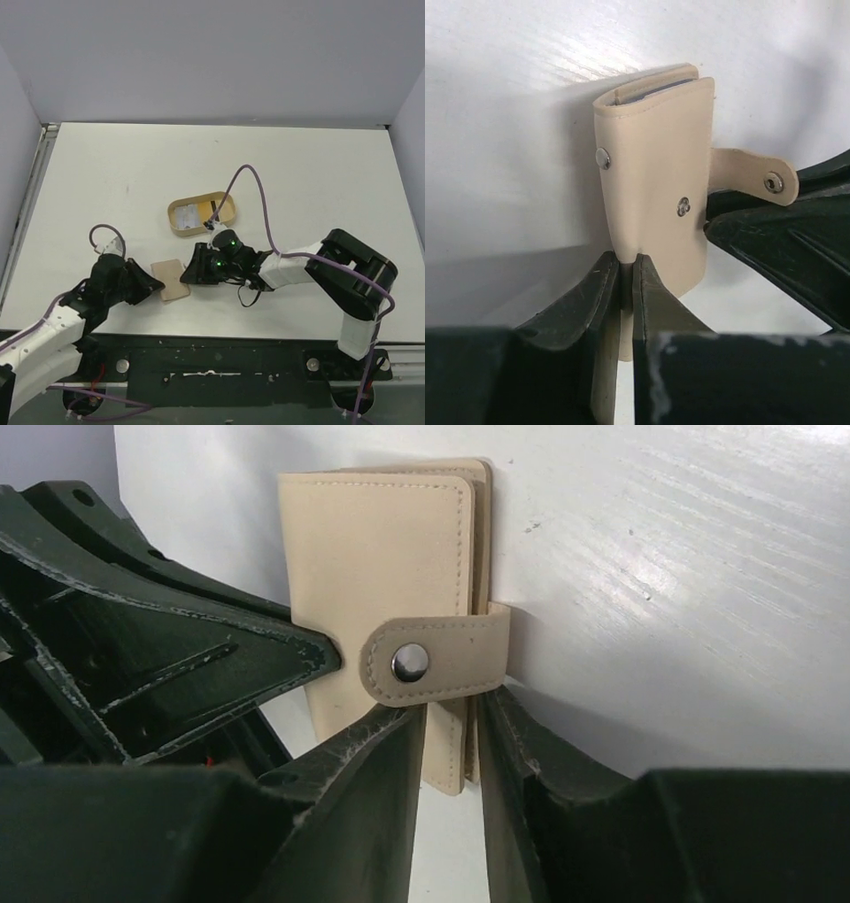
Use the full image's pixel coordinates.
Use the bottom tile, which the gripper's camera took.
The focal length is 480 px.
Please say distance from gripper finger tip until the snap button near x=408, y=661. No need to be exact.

about 0.04 m

